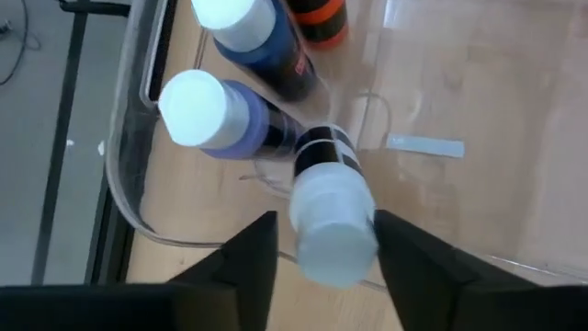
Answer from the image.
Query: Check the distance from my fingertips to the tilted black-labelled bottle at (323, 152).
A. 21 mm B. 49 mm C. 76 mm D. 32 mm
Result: D. 32 mm
